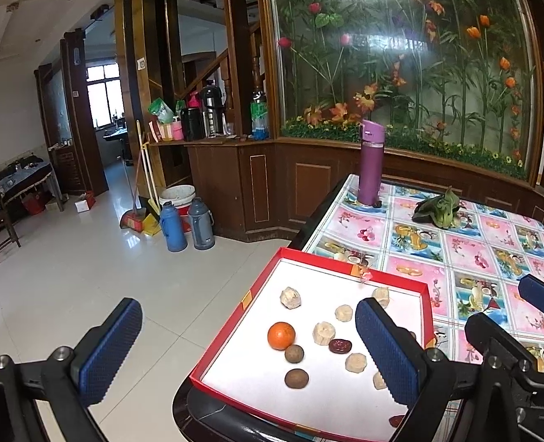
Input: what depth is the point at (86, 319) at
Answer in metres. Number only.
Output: 1.10
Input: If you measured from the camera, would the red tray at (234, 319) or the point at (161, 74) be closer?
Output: red tray at (234, 319)
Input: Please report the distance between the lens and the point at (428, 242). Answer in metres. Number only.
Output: 0.48
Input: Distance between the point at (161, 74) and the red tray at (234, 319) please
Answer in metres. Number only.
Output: 2.09
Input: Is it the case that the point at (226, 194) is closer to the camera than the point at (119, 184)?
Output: yes
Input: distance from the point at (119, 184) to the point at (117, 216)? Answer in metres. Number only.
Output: 1.20
